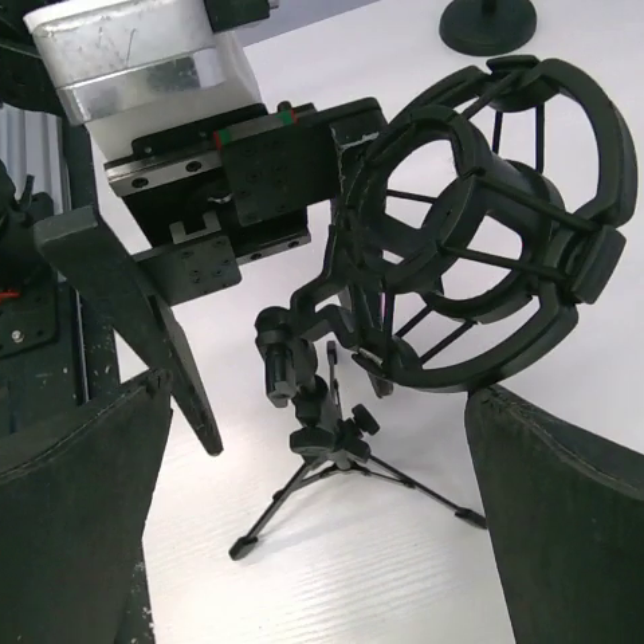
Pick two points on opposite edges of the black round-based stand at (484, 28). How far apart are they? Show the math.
True span ≈ 10.6 cm
Opposite edges: (440, 28), (535, 28)
Apparent span = 535 − 440 = 95 px
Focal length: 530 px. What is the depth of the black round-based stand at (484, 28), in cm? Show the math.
Distance from the camera = focal length × true span / apparent span = 530 × 10.6 / 95 = 59.1 cm
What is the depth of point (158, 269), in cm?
22.9
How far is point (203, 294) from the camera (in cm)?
25.6
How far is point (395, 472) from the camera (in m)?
0.38
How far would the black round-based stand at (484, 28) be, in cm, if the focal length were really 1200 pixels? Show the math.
Distance from the camera = focal length × true span / apparent span = 1200 × 10.6 / 95 = 133.9 cm
